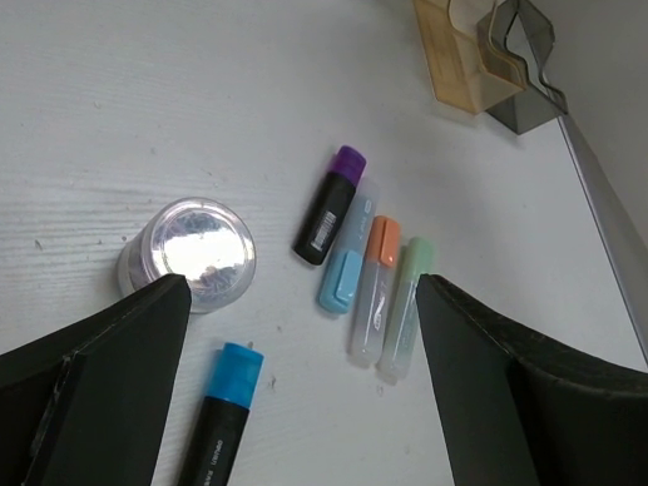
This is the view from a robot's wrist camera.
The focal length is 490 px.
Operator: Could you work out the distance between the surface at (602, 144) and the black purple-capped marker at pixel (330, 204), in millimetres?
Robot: 587 mm
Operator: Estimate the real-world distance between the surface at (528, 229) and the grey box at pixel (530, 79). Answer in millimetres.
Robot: 169 mm
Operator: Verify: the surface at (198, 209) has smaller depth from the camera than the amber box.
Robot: yes
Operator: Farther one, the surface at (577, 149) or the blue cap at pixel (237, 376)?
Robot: the surface at (577, 149)
